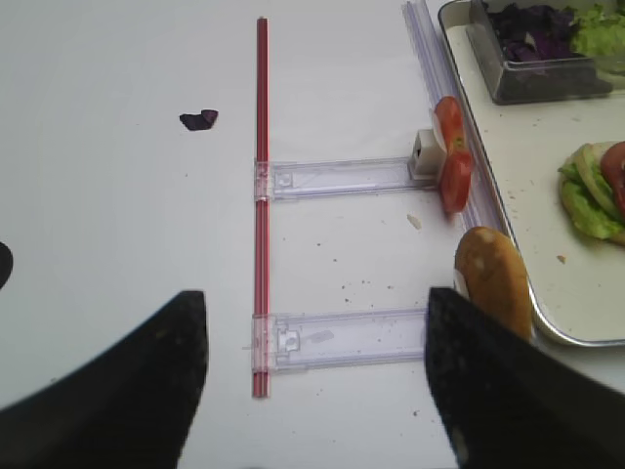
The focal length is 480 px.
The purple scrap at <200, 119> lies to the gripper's left.
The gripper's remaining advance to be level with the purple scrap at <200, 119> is 31.1 cm.
